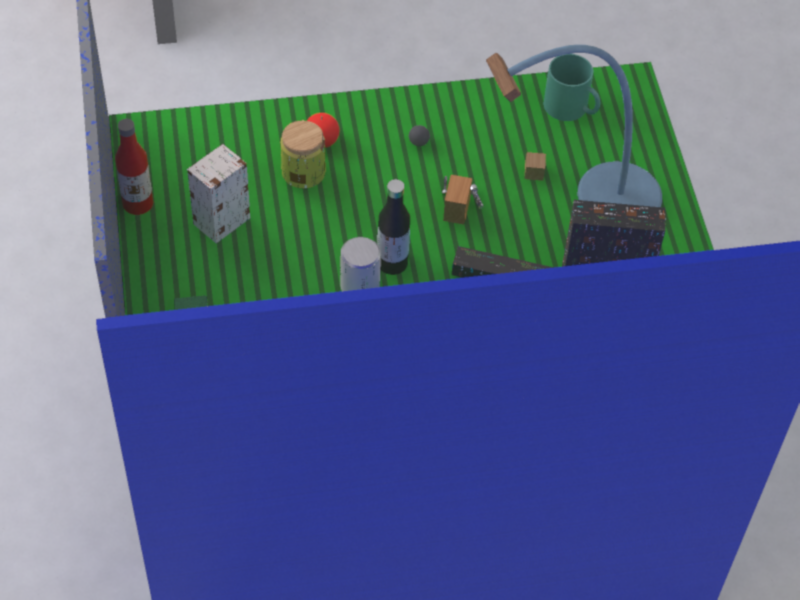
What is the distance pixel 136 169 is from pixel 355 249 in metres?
0.448

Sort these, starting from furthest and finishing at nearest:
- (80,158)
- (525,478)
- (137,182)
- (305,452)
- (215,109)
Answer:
(80,158) → (215,109) → (137,182) → (525,478) → (305,452)

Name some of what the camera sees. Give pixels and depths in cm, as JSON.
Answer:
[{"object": "box", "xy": [613, 232], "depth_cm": 308.0}, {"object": "bottle", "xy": [394, 231], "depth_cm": 312.9}]

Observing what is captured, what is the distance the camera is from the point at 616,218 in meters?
3.078

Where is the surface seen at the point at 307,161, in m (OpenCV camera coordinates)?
(-0.180, -0.269, 3.285)

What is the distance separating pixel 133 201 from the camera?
10.731ft

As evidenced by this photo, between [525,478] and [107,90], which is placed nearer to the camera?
[525,478]

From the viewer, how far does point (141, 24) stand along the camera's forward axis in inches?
182.32

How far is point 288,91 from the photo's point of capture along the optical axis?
450.4cm

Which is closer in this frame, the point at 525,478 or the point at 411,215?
the point at 525,478

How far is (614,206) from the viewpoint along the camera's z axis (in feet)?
10.150

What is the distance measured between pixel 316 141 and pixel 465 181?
30.0 centimetres

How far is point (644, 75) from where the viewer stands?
3563 mm

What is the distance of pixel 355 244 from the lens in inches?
123.64

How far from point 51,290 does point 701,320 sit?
6.378 ft

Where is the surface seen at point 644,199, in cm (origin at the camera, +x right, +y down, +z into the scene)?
(48.3, -19.9, 334.3)

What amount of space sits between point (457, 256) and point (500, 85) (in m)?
0.418

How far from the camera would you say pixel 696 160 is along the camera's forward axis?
440.6cm
